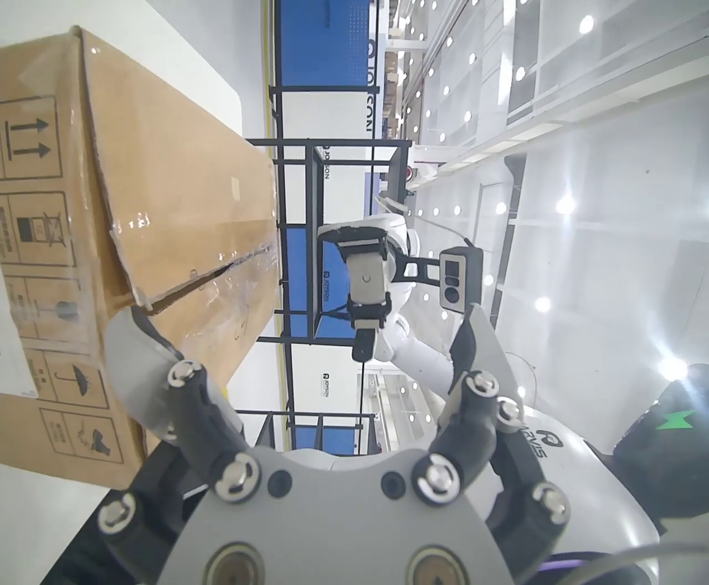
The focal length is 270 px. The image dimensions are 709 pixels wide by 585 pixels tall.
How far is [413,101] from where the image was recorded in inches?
188.14

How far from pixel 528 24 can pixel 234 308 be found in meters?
5.594

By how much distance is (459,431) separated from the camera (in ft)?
0.216

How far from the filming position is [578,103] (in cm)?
308.8

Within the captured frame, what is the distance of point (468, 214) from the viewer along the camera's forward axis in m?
5.198

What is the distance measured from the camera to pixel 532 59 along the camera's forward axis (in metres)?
3.414

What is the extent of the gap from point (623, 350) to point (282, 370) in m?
4.444

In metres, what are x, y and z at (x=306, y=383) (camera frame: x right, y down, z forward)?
(-0.451, 1.193, 3.679)

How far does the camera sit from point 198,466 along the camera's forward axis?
6.3 cm

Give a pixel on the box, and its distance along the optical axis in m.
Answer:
(137,221), 0.126 m

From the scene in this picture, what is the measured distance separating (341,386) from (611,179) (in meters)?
4.474

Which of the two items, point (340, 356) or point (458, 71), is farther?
point (458, 71)

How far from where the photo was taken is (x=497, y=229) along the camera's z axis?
189.14 inches

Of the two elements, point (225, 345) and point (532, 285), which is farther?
point (532, 285)

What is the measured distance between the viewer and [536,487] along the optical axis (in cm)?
6.2

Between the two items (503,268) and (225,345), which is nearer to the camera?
(225,345)

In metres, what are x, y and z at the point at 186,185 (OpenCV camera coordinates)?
(-0.099, -0.073, 0.169)

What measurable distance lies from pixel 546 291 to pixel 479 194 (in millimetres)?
2121
